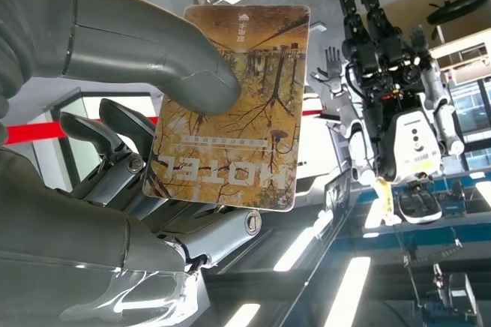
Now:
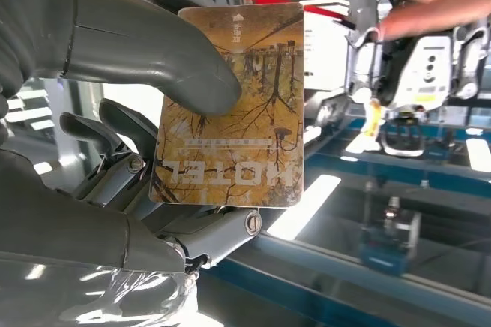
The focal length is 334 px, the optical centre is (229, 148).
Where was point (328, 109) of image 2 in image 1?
[333, 192]
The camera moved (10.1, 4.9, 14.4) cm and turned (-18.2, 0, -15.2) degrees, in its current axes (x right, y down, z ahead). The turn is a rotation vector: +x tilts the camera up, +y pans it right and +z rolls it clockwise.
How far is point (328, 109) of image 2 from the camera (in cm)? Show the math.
Same point in image 1: (333, 192)
Lens distortion: small
Without the rotation = (333, 192) rotated by (18.2, 0, 15.2) degrees = (332, 112)
Shift in x = 332 - 328 = 4 px, too small to triangulate
Estimated depth: about 551.4 cm
